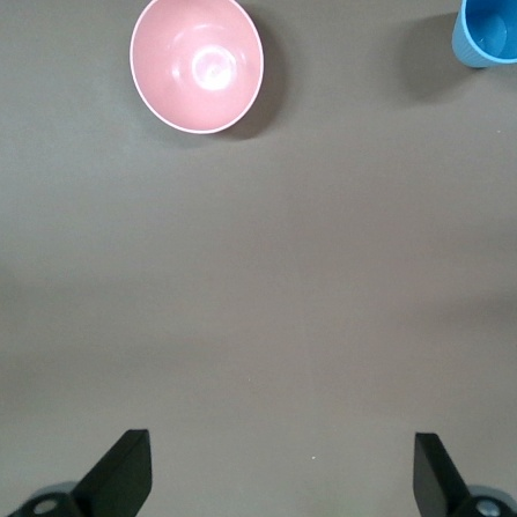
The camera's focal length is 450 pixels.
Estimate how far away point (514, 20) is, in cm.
43.7
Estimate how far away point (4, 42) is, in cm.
50.0
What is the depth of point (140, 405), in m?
0.618
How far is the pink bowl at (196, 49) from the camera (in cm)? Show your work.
True size: about 13.4 cm
Opposite edges: (131, 66), (263, 66)
Size in pixels = 263 - 131 = 132 px
Depth = focal length * true size / size in pixels = 450 * 13.4 / 132 = 45.7 cm
